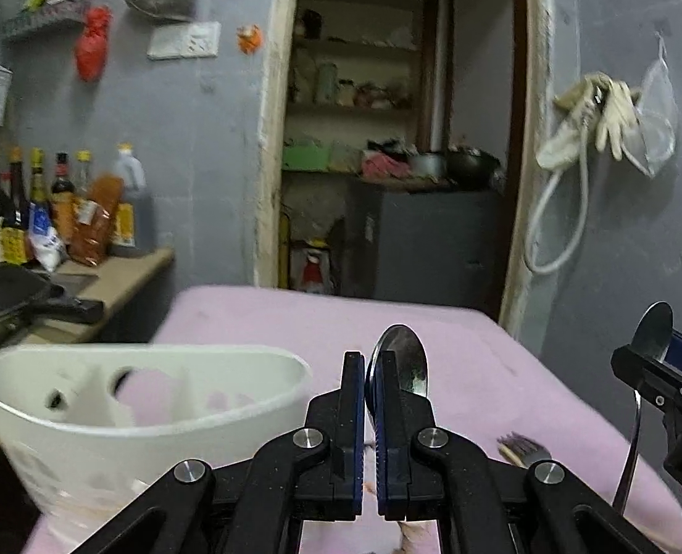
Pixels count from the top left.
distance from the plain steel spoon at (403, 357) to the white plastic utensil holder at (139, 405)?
About 12 inches.
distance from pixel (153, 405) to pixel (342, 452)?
About 12 inches.
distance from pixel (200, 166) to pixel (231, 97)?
About 7 inches.
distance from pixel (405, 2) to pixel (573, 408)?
About 92 inches.
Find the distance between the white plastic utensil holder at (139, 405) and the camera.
It's roughly 12 inches from the lens.
